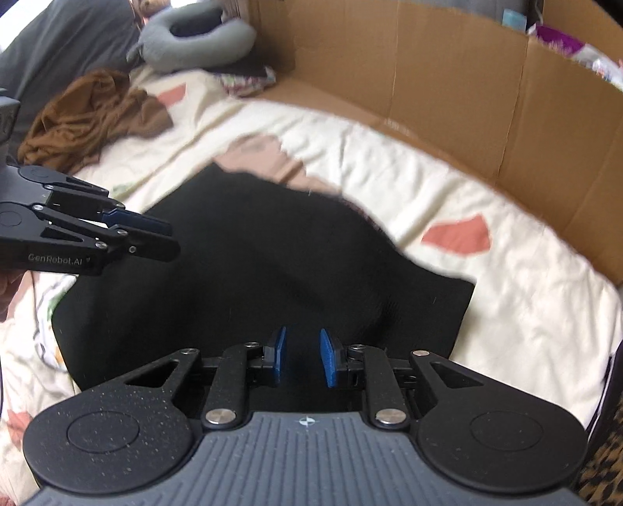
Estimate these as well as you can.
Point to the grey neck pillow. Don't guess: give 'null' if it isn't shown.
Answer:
<194, 35>
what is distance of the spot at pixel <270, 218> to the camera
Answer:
Approx. 238 mm
